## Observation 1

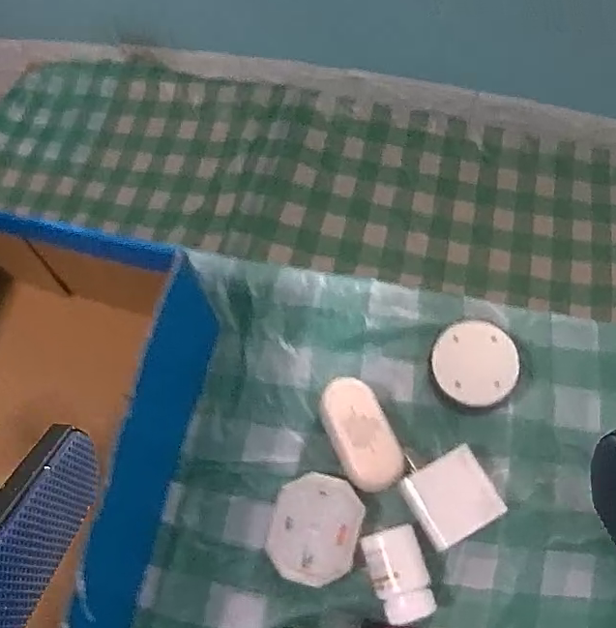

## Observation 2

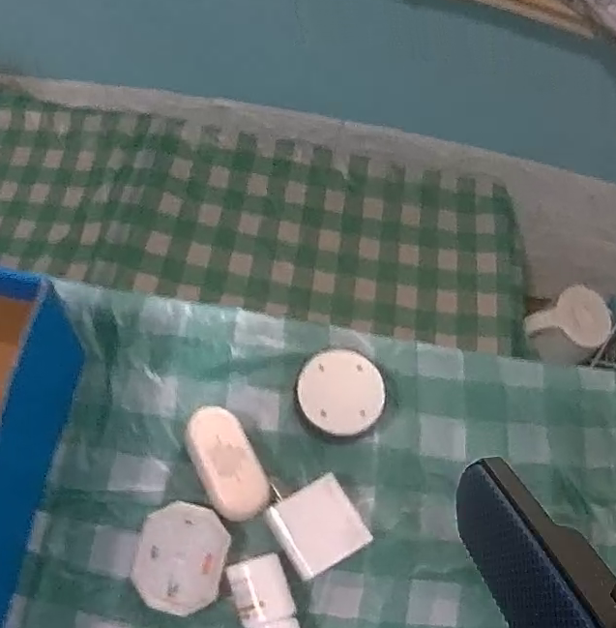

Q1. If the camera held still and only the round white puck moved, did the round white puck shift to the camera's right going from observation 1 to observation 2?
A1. no

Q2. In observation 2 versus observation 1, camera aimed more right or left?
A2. right

